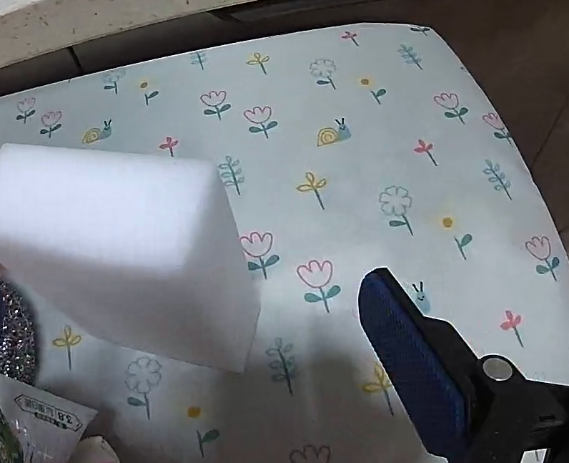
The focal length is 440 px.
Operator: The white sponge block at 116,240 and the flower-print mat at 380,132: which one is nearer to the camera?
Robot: the white sponge block
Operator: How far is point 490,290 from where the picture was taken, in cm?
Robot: 18.1 cm
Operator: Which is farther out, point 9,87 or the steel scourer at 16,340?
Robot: point 9,87
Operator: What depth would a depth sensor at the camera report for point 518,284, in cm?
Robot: 18.1 cm
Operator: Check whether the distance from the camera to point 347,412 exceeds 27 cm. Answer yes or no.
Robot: no
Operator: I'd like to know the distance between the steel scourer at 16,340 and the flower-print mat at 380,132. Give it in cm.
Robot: 20.2 cm
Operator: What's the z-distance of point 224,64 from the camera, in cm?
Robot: 25.8 cm
